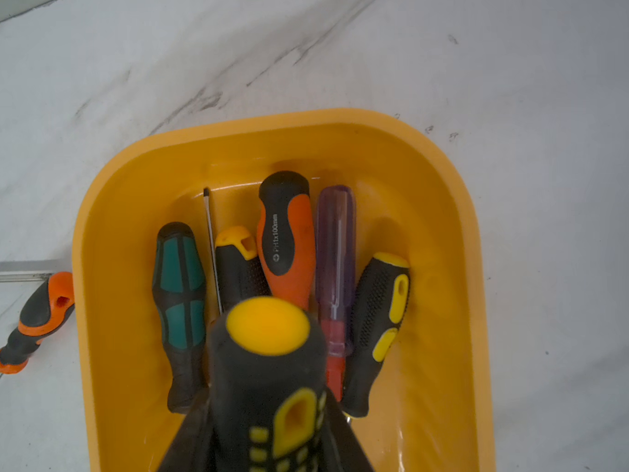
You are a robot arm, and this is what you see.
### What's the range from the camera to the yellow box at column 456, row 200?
117 millimeters.

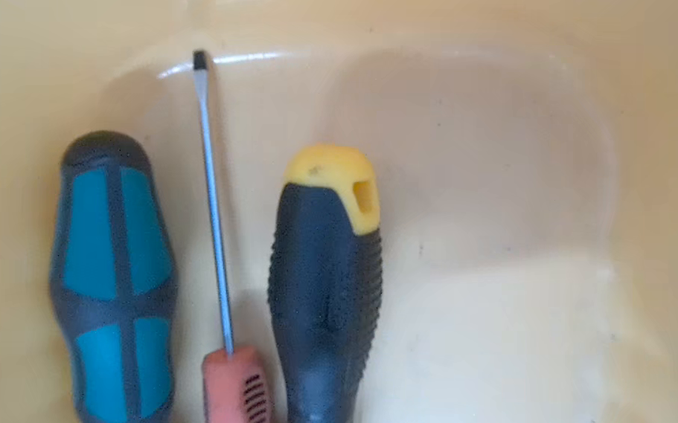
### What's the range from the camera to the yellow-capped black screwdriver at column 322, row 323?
109 millimeters.

